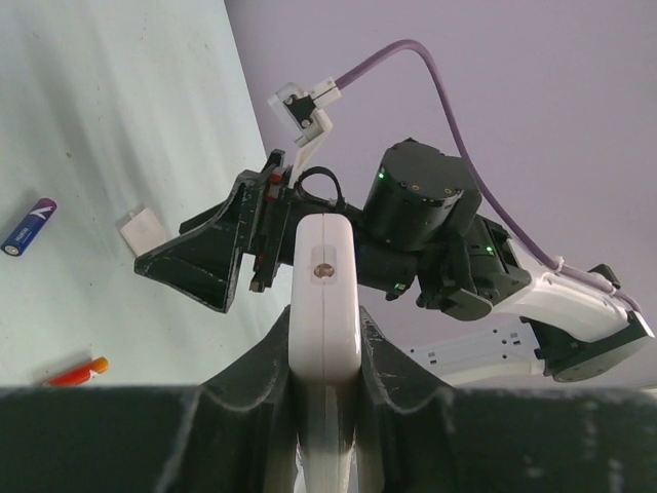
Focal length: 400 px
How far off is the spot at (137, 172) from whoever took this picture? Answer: 353 millimeters
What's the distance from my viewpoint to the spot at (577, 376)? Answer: 463 millimeters
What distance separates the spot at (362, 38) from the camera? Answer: 792 millimeters
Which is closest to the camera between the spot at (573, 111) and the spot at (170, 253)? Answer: The spot at (170, 253)
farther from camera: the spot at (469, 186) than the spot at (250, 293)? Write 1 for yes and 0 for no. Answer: 0
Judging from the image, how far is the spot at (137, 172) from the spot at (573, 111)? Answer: 755 millimeters
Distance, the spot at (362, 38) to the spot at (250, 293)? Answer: 565 millimeters
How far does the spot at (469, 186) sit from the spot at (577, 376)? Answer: 338 millimeters
